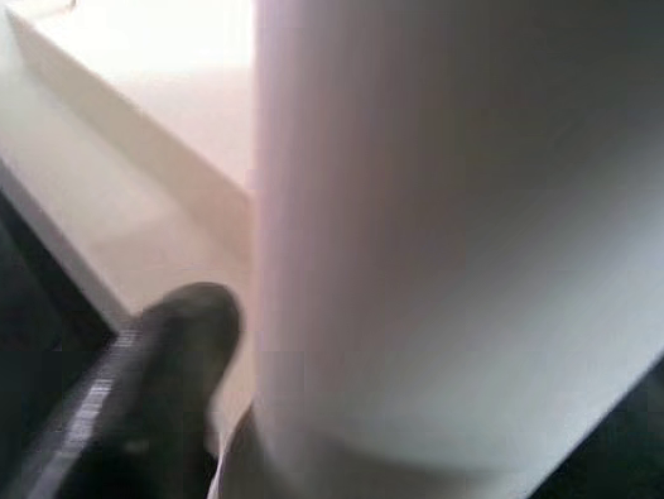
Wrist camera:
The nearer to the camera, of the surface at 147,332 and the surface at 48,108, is the surface at 147,332.
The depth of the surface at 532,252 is 1.9 inches.
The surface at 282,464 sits 2.5 inches from the camera.
